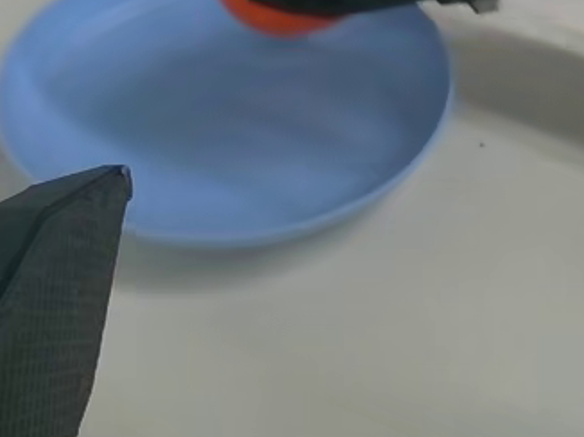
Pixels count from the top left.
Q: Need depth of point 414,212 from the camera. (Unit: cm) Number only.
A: 26.9
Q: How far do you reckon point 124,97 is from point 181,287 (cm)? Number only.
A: 10.2
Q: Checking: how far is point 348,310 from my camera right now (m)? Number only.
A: 0.242
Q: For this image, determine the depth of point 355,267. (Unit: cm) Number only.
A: 25.3
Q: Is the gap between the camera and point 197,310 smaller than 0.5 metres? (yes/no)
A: Yes.
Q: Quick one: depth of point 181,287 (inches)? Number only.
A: 9.8
